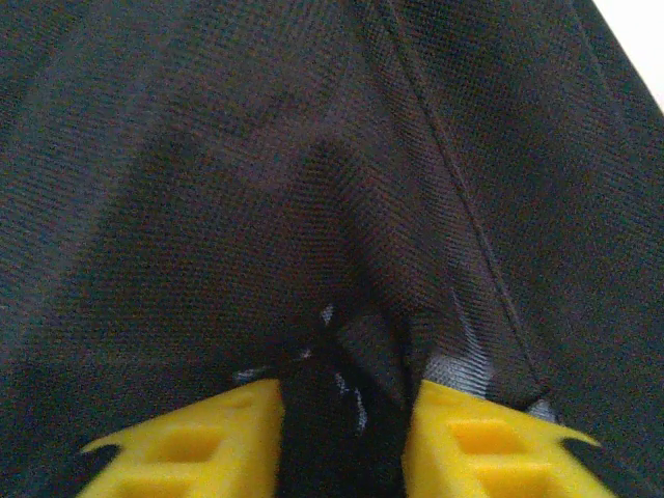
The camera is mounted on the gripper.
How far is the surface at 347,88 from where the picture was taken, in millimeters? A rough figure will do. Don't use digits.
seventy-four millimetres
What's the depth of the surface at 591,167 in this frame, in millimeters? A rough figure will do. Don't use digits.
ninety-two millimetres
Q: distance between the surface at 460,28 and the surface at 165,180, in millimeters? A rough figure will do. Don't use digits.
seventy millimetres
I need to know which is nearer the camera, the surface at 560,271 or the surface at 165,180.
the surface at 165,180
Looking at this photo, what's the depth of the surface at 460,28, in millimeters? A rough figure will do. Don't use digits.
eighty-eight millimetres
